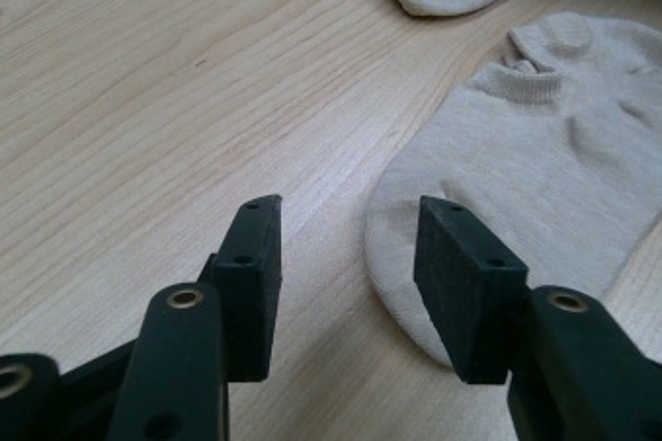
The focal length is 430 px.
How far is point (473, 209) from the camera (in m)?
0.15
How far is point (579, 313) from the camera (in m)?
0.07
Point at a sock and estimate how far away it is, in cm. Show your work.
Location: (551, 145)
Edges: (444, 104), (623, 260)
Span in pixels = √((623 − 444)² + (260 − 104)²) = 237 px
Real span ≈ 8.6 cm
Depth = focal length × real span / span in pixels = 430 × 8.6 / 237 = 15.6 cm
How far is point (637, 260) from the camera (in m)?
0.14
